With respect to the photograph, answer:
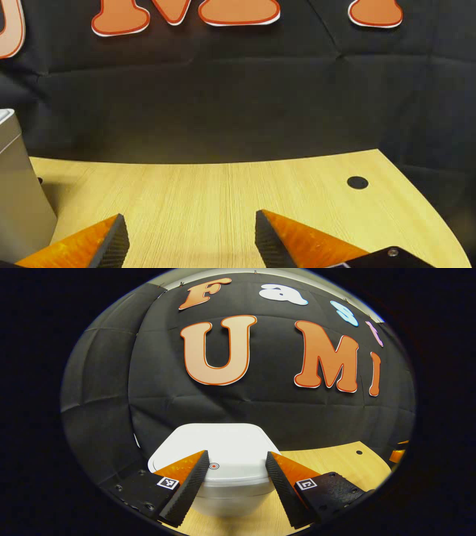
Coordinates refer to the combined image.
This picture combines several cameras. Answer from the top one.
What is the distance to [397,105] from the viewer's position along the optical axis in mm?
704

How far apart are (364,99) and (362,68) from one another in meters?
0.107

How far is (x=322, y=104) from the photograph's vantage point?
0.672 m

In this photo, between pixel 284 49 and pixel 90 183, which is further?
pixel 90 183

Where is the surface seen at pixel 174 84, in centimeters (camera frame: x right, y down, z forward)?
(-14.8, -13.1, 58.9)

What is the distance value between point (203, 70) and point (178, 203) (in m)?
0.383

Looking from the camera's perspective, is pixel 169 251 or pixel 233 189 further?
pixel 233 189

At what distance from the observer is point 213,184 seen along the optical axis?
0.709 m

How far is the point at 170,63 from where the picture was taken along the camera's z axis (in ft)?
1.820

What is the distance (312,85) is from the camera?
0.634 metres

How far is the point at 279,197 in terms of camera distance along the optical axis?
65.8 centimetres

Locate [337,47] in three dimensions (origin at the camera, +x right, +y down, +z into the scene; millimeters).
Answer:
(257, -227, 579)

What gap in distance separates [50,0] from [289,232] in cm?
66.1

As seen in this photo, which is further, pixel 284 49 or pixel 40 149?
pixel 40 149

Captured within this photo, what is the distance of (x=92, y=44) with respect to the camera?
0.492 meters

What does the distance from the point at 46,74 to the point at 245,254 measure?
684 millimetres

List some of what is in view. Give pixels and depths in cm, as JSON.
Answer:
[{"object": "pale wood-grain desktop", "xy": [213, 210], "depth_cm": 62.1}]

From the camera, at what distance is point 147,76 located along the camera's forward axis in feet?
1.854
